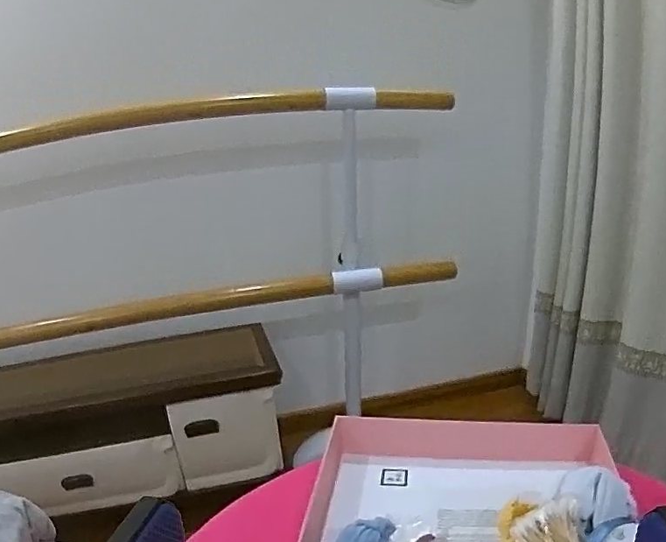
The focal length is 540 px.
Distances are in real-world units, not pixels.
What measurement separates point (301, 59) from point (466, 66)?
0.426 metres

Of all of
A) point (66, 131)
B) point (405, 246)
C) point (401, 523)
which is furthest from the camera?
point (405, 246)

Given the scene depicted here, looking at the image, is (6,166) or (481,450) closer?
(481,450)

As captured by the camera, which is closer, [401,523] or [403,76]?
[401,523]

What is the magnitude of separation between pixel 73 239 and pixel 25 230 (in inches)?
4.68

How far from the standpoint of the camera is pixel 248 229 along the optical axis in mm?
1294

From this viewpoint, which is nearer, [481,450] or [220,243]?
[481,450]

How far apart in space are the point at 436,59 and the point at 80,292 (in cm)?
101.5

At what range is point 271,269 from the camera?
1345 mm

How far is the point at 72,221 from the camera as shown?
45.18 inches

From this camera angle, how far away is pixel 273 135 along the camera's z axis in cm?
122.7

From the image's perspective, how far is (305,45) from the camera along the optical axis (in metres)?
1.191

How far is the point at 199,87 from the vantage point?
1151 millimetres

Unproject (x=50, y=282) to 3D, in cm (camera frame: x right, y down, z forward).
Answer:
(-66.2, 0.3, 117.3)

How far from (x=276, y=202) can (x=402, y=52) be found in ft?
1.551

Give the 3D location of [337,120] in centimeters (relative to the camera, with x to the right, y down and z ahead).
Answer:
(0.4, -35.1, 125.3)

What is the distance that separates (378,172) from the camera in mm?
1362

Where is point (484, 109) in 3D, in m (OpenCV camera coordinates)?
(0.385, -0.439, 1.383)

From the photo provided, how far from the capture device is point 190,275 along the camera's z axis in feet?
4.226

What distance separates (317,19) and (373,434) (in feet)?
3.144

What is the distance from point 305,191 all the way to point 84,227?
20.52 inches

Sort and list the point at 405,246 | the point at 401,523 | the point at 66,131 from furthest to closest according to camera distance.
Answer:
the point at 405,246
the point at 66,131
the point at 401,523

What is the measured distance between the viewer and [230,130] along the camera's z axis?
3.915ft
